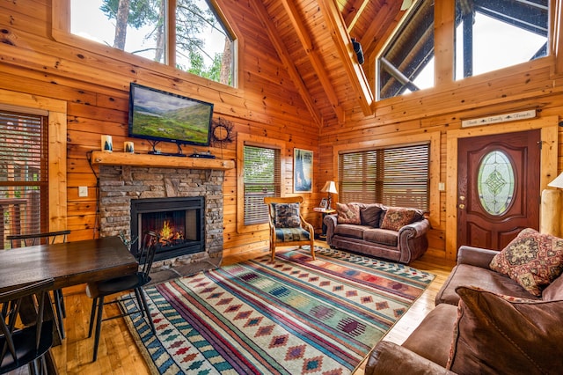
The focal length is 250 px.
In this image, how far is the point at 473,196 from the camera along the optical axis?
383cm

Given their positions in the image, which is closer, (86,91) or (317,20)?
(86,91)

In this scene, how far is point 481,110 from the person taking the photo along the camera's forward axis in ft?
12.3

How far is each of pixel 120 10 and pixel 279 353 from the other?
441 centimetres

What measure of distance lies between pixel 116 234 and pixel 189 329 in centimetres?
170

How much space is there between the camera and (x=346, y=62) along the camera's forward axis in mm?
4348

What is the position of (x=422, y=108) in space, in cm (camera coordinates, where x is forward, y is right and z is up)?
(432, 245, 137)

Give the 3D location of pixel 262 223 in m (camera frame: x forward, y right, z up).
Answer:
(4.86, -0.37, -0.70)

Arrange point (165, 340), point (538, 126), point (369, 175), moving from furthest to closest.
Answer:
1. point (369, 175)
2. point (538, 126)
3. point (165, 340)

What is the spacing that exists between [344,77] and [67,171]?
462 centimetres

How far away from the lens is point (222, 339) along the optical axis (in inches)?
78.9

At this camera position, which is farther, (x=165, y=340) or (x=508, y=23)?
(x=508, y=23)

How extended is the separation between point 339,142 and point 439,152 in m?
2.02

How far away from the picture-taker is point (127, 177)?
318 centimetres

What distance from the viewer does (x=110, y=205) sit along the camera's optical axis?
3045 millimetres

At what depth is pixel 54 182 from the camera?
2.74 metres

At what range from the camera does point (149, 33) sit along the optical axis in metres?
3.53

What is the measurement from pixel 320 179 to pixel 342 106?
5.61 feet

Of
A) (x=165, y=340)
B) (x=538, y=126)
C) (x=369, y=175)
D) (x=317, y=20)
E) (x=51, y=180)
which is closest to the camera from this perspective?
(x=165, y=340)

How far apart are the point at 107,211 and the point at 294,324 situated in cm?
254

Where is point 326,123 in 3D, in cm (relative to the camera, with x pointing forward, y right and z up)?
(582, 106, 149)

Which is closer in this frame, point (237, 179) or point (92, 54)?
point (92, 54)

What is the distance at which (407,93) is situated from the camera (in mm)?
4523
